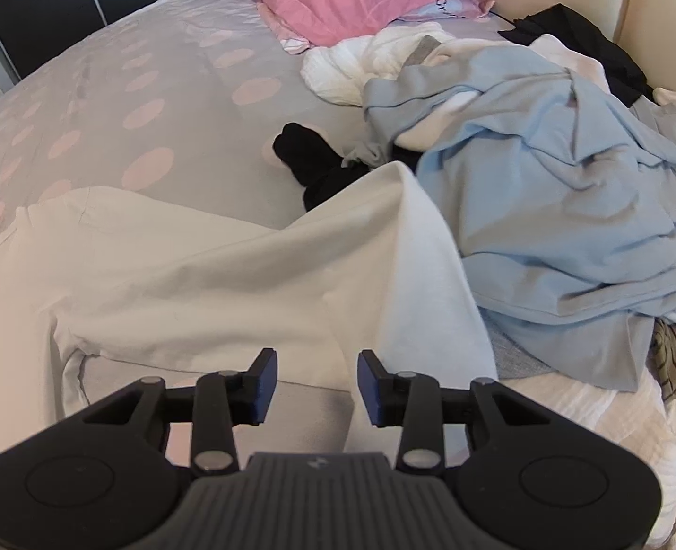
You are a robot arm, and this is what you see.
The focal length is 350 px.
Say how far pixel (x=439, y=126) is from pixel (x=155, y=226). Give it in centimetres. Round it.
roughly 27 centimetres

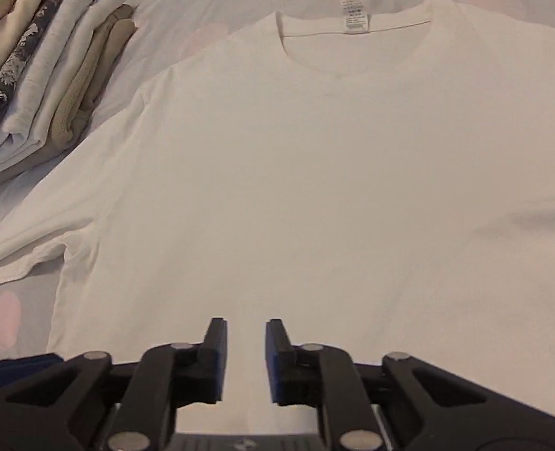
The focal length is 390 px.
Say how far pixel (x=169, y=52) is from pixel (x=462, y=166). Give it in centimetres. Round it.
roughly 37 centimetres

